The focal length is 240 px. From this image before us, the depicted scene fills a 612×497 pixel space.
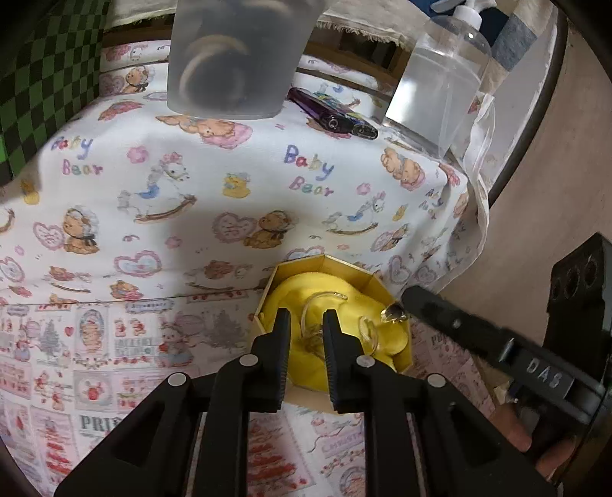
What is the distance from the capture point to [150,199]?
0.103m

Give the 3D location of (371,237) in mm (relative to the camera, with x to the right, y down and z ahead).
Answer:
(56, -14, 188)

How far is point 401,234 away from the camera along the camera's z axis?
22.2 cm

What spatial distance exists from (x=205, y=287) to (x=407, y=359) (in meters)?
0.168

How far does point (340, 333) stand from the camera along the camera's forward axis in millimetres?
97

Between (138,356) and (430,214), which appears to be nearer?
(138,356)

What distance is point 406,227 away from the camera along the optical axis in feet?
0.698

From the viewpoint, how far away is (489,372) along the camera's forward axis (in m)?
0.213

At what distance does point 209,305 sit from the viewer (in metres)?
0.181

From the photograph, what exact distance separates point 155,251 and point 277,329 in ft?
0.313

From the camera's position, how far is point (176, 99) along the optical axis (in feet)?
0.300

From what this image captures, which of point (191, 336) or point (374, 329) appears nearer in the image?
point (191, 336)

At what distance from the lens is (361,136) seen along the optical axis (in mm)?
139

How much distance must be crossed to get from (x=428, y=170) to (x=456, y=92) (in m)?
0.094

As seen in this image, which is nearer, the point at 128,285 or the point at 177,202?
the point at 177,202

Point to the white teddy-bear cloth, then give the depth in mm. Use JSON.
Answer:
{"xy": [237, 183], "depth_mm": 117}

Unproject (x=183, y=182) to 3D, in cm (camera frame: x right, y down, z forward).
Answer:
(-6.2, -3.7, 10.5)

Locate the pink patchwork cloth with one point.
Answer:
(96,363)

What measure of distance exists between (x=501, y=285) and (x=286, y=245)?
0.260 meters
